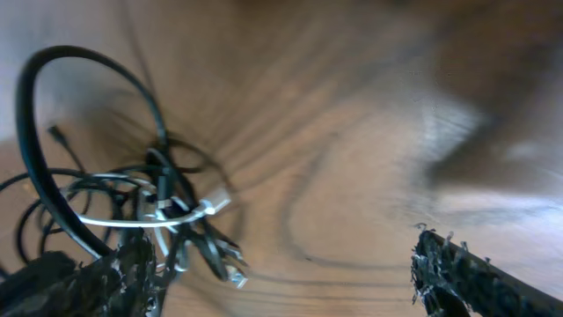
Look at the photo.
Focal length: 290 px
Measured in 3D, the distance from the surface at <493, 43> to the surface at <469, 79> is 1.0 centimeters.
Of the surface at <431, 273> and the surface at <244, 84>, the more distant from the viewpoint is the surface at <244, 84>.
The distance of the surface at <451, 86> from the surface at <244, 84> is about 7.9 centimeters.
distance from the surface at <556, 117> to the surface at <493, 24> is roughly 3.0 centimeters
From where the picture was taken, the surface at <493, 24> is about 7.0 centimeters away.
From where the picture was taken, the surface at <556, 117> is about 7.3 centimeters away.
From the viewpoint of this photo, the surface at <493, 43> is 7.2 centimeters away.
